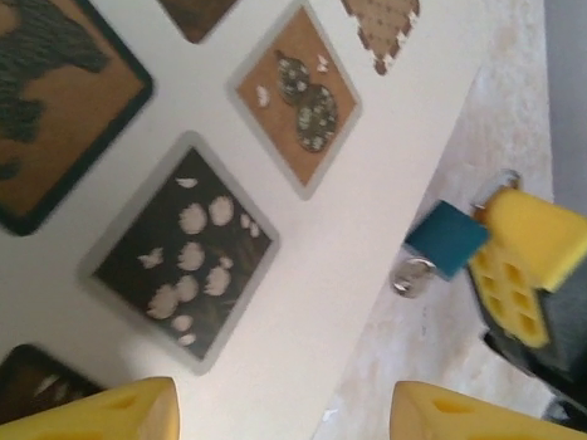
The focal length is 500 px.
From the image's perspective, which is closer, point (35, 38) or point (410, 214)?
point (35, 38)

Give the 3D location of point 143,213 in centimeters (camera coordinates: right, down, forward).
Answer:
(-2.9, -0.1, 9.4)

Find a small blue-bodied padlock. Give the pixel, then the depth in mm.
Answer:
(449, 239), 196 mm

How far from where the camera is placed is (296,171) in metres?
0.126

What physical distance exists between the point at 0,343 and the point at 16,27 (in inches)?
1.98

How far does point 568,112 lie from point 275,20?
60.1 cm

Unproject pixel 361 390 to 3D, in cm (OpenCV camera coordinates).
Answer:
(4.1, 10.4, 30.1)

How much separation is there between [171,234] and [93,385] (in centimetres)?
3.2

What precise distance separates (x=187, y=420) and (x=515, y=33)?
0.496m

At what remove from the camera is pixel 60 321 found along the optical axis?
83mm

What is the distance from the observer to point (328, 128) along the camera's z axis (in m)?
0.135

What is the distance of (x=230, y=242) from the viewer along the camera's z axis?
11.1 cm

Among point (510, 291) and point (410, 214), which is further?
point (510, 291)

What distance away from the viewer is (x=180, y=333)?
102 mm

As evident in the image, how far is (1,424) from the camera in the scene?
3.02 inches

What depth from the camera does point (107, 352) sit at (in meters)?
0.090

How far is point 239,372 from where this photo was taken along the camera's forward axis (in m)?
0.114

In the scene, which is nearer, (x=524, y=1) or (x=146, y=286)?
(x=146, y=286)
